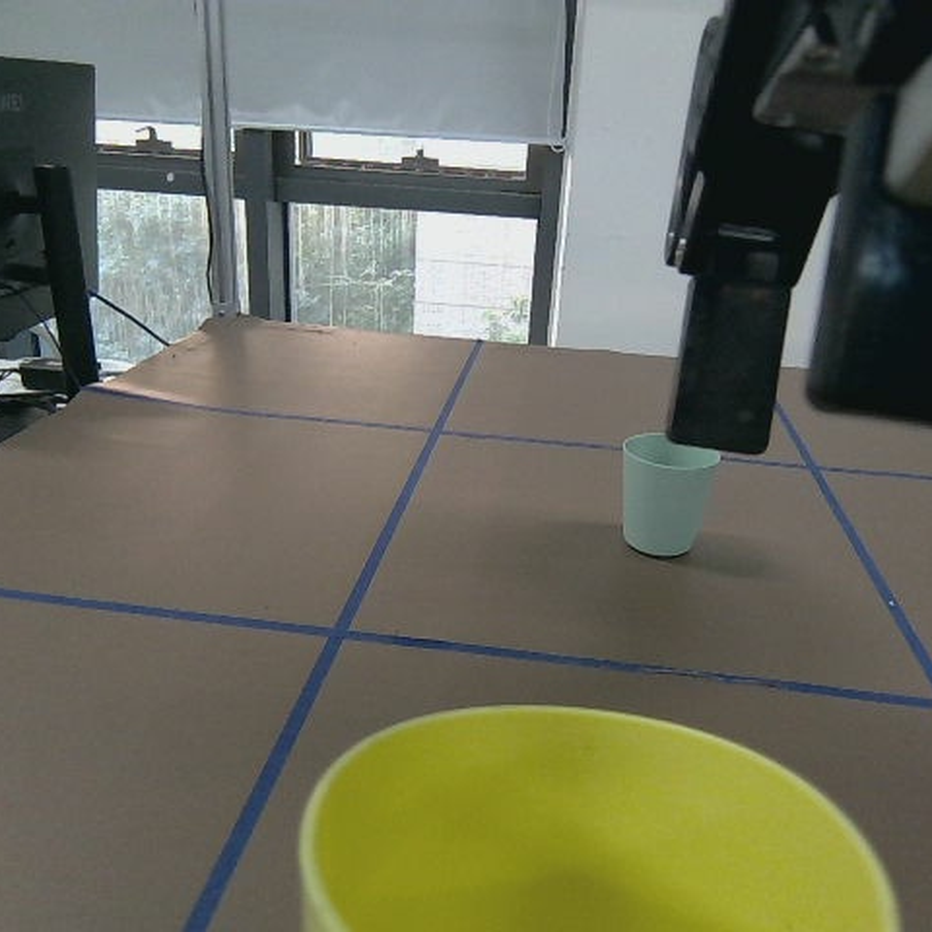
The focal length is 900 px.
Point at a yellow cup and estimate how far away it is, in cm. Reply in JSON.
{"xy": [505, 816], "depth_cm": 15.4}
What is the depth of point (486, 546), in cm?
73.7
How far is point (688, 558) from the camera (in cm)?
74.2
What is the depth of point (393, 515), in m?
0.78
